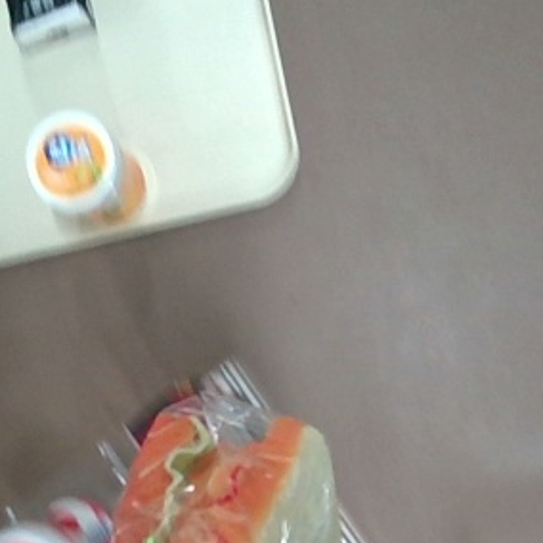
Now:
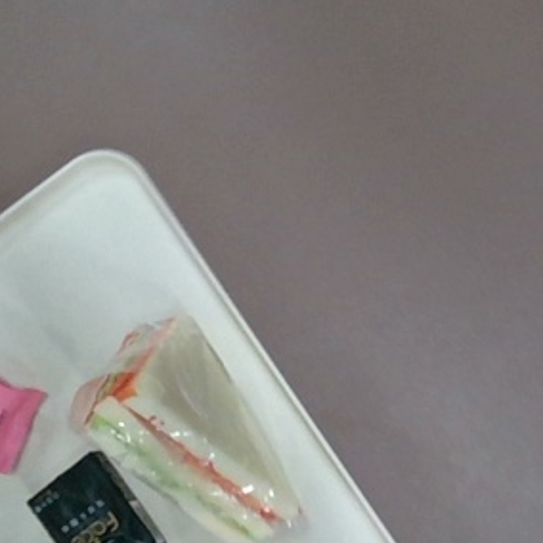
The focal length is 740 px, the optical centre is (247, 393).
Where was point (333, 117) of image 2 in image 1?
out of view
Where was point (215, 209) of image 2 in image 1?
out of view
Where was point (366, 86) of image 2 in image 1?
out of view
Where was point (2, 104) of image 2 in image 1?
out of view
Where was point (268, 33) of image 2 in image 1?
out of view
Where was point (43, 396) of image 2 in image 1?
out of view
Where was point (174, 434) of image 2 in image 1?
out of view
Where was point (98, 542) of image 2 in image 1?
out of view
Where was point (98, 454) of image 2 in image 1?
out of view
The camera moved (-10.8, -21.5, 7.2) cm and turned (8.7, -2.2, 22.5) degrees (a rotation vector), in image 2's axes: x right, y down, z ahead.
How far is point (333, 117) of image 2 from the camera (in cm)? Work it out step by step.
Match in image 1: out of view, so can't triangulate
Estimated depth ≈ 45.7 cm
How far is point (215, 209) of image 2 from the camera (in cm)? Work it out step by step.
Match in image 1: out of view, so can't triangulate
Estimated depth ≈ 46.6 cm
